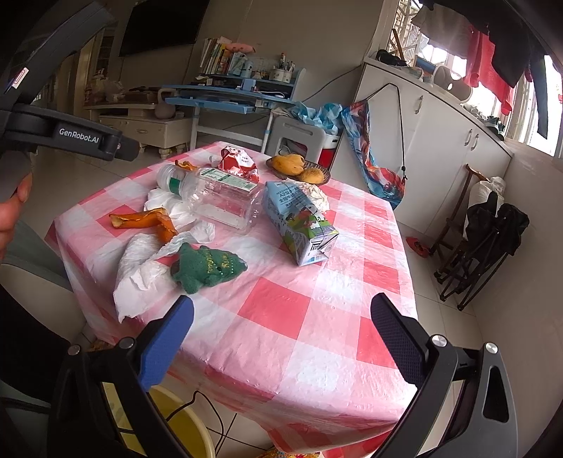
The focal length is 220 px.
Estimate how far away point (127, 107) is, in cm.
123.0
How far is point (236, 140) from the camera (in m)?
1.532
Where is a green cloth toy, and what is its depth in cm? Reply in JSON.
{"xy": [208, 268], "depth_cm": 18.1}
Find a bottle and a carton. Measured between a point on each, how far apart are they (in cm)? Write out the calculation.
Bottle: pixel (218, 197), depth ≈ 24.7 cm
Carton: pixel (299, 226), depth ≈ 24.0 cm
Difference across the image ≈ 10.0 cm
Depth difference = 24.7 - 24.0 = 0.7 cm
Straight-line distance = √(difference across the image² + depth difference²) = √(10.0² + 0.7²) = 10.0 cm
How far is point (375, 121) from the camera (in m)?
1.012
